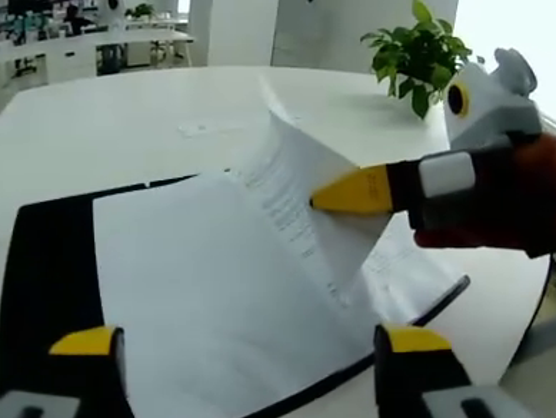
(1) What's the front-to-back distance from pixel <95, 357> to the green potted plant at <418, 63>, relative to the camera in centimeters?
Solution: 68.0 cm.
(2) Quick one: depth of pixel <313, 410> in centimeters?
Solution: 18.6 cm.
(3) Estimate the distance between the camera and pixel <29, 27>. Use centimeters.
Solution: 306.8 cm.
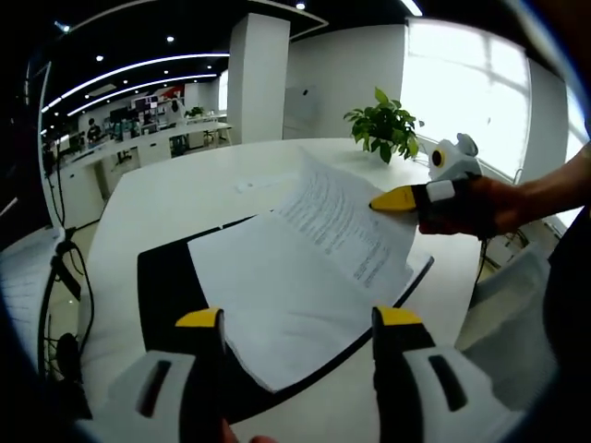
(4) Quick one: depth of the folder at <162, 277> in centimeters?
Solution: 24.7 cm.
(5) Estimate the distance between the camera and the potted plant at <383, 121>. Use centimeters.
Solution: 78.8 cm.
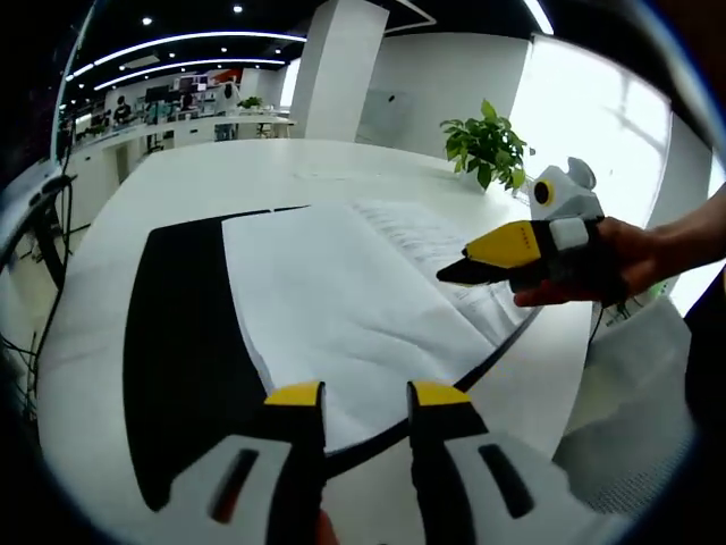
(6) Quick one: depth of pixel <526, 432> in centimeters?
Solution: 13.0 cm.
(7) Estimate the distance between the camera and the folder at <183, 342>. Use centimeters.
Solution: 13.4 cm.
